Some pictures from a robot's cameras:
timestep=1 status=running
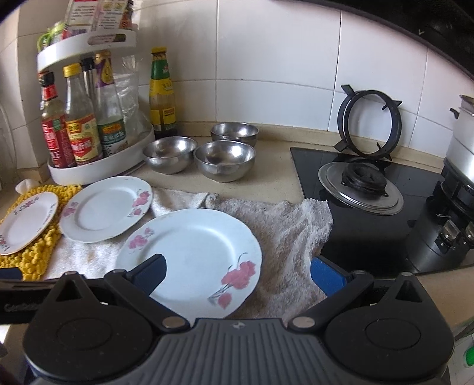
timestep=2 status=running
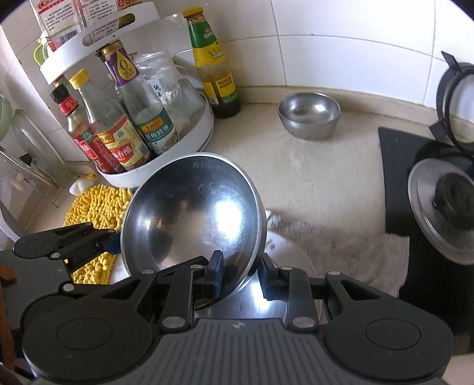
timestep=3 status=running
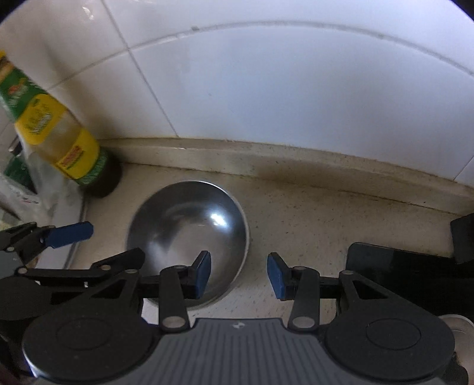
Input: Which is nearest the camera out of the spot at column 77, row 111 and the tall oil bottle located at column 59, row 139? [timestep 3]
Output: tall oil bottle located at column 59, row 139
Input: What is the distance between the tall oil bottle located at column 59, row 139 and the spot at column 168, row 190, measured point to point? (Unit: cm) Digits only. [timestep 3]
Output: 17.1
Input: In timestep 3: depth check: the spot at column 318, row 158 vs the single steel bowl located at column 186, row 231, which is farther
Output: spot at column 318, row 158
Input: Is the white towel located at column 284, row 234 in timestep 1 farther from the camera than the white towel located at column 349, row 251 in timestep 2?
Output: yes
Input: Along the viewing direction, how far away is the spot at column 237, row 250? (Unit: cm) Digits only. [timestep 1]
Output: 25.5
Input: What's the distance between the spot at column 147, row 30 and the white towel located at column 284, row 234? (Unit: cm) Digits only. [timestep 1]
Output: 62.3
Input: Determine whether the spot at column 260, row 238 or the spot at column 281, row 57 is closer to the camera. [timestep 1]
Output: spot at column 260, row 238
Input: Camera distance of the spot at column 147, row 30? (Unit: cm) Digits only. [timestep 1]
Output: 43.2
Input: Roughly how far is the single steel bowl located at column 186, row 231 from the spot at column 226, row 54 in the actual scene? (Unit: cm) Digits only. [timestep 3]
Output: 13.8
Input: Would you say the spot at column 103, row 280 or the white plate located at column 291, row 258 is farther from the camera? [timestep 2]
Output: spot at column 103, row 280
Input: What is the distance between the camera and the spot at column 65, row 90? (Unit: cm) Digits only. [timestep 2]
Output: 25.2
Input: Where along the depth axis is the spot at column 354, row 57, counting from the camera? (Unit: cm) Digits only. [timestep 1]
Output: 43.9
